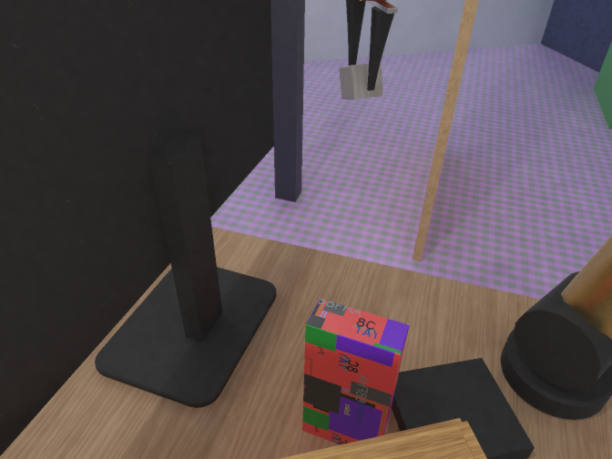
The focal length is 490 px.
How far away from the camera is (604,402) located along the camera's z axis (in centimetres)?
56.4

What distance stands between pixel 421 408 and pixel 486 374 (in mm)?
100

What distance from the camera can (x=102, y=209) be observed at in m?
0.44

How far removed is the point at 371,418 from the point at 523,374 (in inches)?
8.42

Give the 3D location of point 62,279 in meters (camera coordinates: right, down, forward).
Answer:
(-0.201, 0.041, 0.412)

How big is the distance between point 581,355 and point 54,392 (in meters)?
0.52

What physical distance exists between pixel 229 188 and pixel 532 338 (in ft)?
1.39

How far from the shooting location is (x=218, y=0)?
1.765 ft

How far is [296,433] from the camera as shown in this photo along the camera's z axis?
0.56 meters

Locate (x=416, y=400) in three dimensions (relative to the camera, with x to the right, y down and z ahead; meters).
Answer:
(0.127, 0.197, 0.566)

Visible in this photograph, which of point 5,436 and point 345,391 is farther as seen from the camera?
point 345,391

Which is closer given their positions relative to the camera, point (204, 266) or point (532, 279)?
point (204, 266)

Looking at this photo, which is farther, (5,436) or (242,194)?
(242,194)

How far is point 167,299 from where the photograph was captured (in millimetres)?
703

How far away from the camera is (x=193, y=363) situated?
61.8 centimetres

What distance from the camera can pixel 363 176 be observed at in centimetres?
220.1

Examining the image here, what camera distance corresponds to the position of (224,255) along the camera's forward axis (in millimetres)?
794
